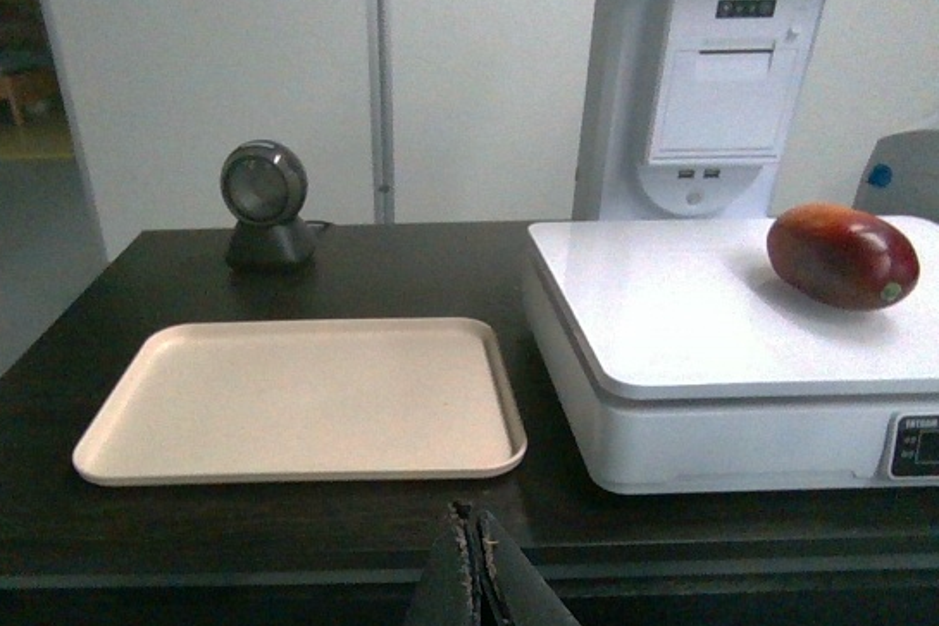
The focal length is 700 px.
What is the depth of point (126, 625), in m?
0.420
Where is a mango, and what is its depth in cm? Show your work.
Position in the image: (845, 254)
Edge pixels: (829, 306), (855, 211)
Size in pixels = sqrt((855 - 829)**2 + (306 - 211)**2) = 98 px
True size ~ 6.1 cm
Distance from the camera = focal length * true size / size in pixels = 700 * 6.1 / 98 = 43.6 cm
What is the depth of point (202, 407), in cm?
52.4
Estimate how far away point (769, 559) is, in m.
0.393
